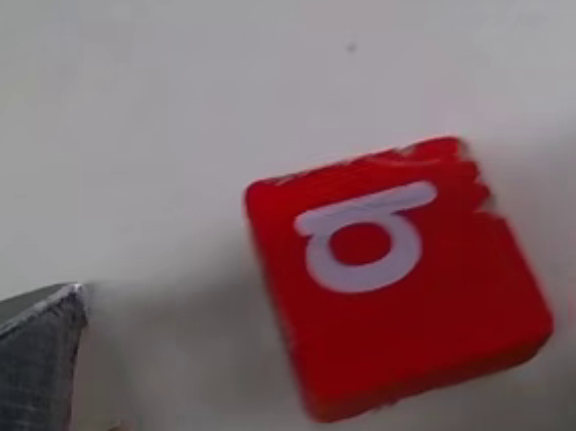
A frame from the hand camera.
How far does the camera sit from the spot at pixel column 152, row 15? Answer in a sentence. From the viewpoint of this photo, the spot at pixel column 152, row 15 is 13.1 cm away.
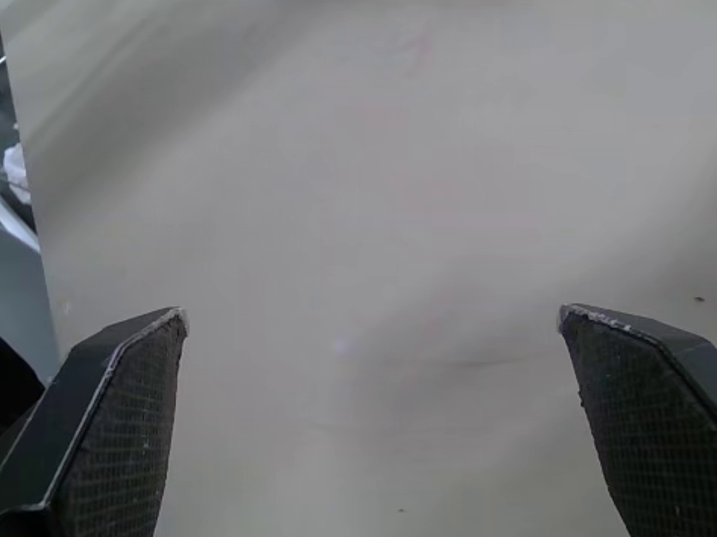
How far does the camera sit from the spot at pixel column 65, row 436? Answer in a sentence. From the viewpoint of this photo, the spot at pixel column 65, row 436 is 6.0 cm away.
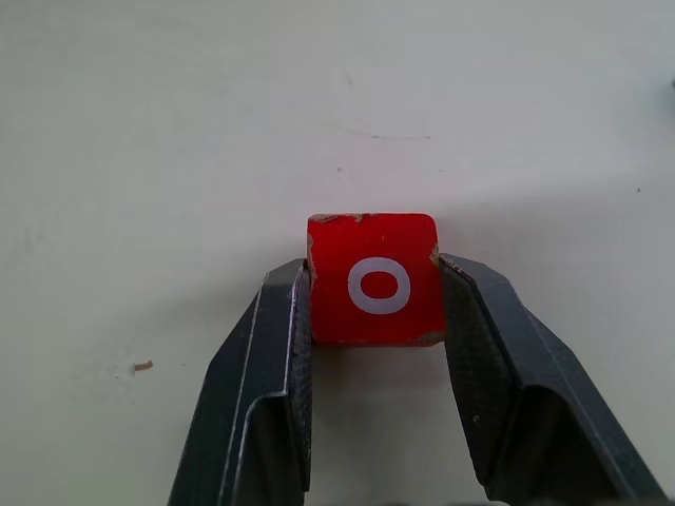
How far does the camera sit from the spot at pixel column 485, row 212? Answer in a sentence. From the viewpoint of this photo, the spot at pixel column 485, row 212 is 11.9 cm away.
